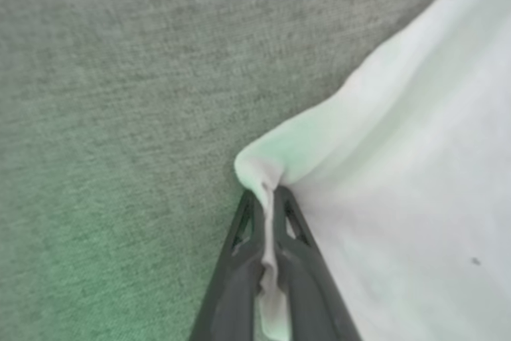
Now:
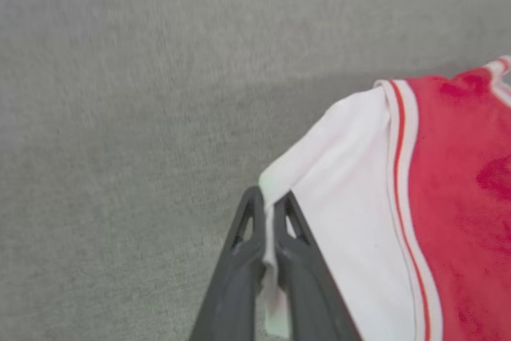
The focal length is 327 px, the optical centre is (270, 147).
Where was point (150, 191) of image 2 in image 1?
[42, 116]
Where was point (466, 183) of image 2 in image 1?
out of view
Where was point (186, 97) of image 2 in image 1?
out of view
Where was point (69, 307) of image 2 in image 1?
out of view
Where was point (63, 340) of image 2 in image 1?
out of view
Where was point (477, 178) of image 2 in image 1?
out of view
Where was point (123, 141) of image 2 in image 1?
out of view
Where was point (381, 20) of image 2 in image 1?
out of view
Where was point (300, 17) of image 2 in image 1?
out of view
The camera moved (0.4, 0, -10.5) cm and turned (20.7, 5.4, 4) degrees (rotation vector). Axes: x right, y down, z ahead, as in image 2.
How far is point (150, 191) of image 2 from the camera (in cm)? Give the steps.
Same point in image 1: (42, 116)
Lens distortion: small
With the camera's turn undone = (42, 116) rotated by (-20.7, -5.4, -4) degrees = (-16, 258)
Disparity in x = -16 − 150 = -166 px
Pixels from centre = -16 − 270 = -286 px
Depth = (focal length × move right − pixels from centre × move ahead) ÷ disparity = (327 × 0.4 − (-286) × (-10.5)) ÷ (-166) = (130.8 − 3003) ÷ (-166) = -2872.2 ÷ (-166) = 17.3 cm
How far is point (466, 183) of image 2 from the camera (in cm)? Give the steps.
Same point in image 1: out of view, so can't triangulate
Depth by eye ≈ 18.4 cm
